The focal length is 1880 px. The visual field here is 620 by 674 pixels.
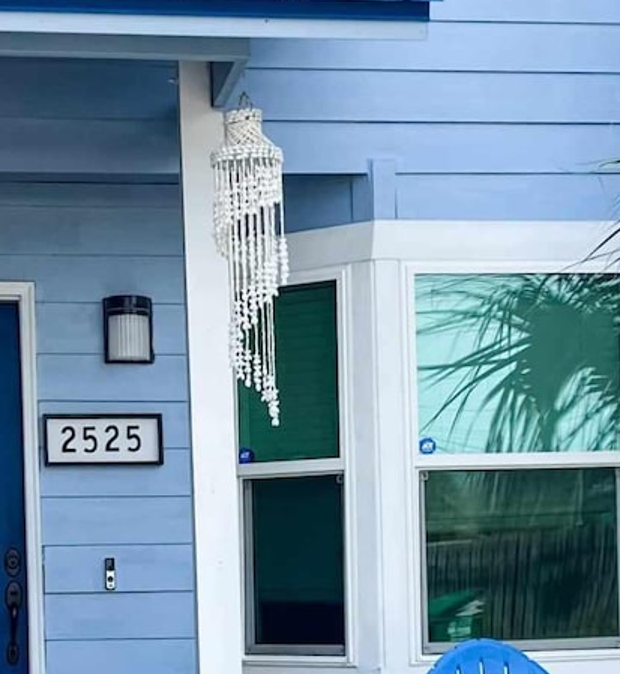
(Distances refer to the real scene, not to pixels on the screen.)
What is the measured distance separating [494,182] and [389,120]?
40cm

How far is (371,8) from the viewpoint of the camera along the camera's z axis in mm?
4893

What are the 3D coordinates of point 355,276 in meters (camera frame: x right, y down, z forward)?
(0.15, -0.20, 6.10)

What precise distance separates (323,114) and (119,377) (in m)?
1.20

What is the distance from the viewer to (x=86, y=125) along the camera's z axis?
6.09m

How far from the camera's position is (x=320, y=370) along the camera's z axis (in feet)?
20.4

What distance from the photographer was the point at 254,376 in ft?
19.5

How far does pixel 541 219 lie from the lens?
614cm

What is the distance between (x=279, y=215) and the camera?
17.7 feet

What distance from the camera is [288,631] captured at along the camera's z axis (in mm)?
6301

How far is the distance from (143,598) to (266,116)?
1.74 m

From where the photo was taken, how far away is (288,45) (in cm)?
610

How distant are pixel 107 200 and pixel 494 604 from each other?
1.92 m

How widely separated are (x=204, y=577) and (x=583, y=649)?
144 cm

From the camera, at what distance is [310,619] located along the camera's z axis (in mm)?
6248

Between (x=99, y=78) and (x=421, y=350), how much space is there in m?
1.37

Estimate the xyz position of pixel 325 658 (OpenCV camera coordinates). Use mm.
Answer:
(50, 1042, 6169)

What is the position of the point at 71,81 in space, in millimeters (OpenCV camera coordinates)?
(-772, -827, 6102)
